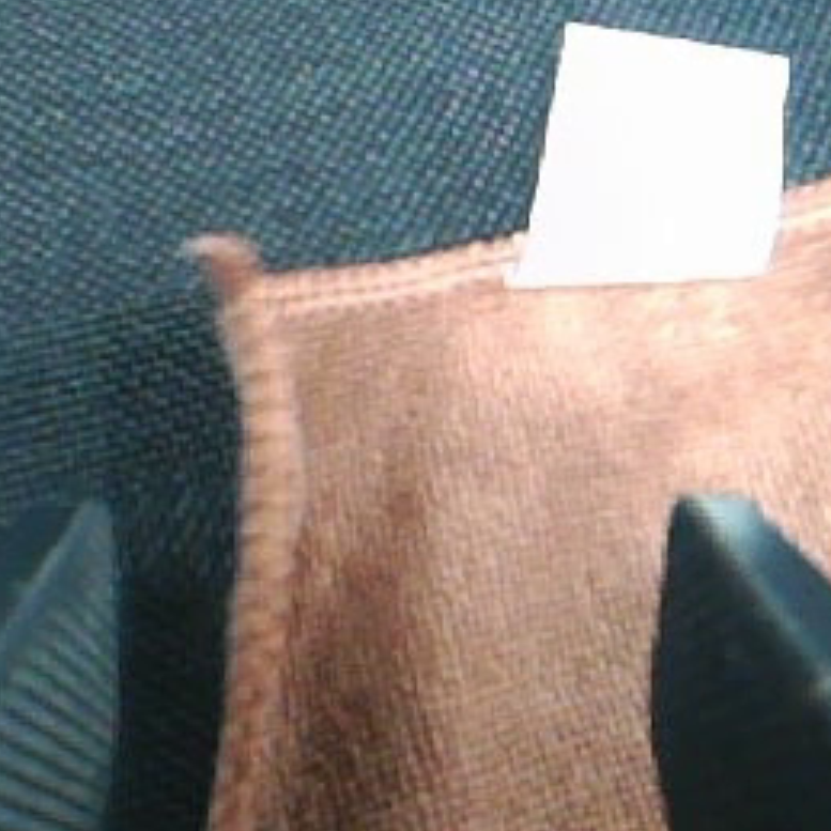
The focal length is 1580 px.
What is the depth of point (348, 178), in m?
0.181
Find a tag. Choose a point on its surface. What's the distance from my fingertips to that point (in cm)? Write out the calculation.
Where the fingertips would meet: pixel (384, 615), depth ~ 12.1 cm
Tag: pixel (656, 158), depth ~ 18.5 cm
Ahead = object depth - fingertip depth = 18.5 - 12.1 = 6.4 cm
Right of the fingertips ~ 3.2 cm
Down from the fingertips ~ -3.7 cm
Distance = sqrt(ahead**2 + right**2 + down**2) = sqrt(6.4**2 + 3.2**2 + (-3.7)**2) = 8.1 cm
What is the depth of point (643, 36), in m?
0.194
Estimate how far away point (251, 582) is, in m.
0.155
